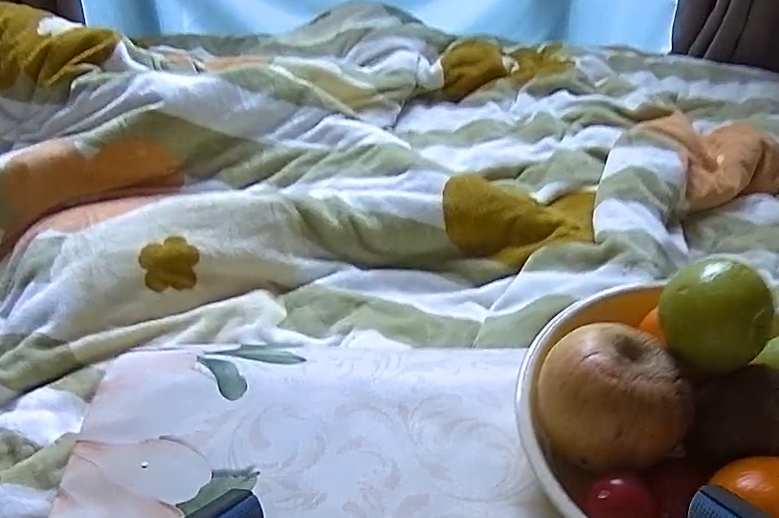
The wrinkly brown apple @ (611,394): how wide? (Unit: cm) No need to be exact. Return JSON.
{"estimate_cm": 7}
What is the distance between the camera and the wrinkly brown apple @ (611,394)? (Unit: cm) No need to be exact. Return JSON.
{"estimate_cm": 29}
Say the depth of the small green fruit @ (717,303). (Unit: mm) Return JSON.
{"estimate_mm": 298}
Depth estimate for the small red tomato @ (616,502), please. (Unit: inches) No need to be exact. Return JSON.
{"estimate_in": 11}
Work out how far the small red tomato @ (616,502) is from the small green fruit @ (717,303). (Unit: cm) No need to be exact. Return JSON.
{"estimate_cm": 10}
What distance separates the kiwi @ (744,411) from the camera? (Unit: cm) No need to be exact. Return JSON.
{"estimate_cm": 30}
